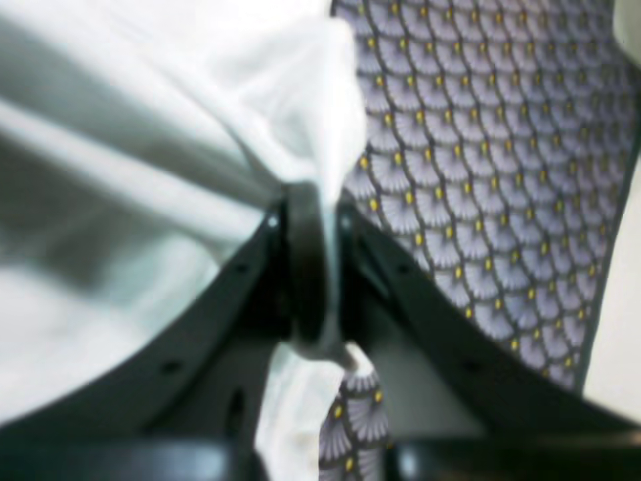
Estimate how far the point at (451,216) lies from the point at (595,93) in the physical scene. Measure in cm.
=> They're about 22.6 centimetres apart.
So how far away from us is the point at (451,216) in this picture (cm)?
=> Estimated at 25.8 centimetres.
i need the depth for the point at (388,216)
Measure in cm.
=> 24.1 centimetres.
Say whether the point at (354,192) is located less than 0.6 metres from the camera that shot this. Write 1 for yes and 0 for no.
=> 1
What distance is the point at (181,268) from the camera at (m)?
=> Somewhere near 0.171 metres.
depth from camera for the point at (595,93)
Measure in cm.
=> Maybe 34.3 centimetres.
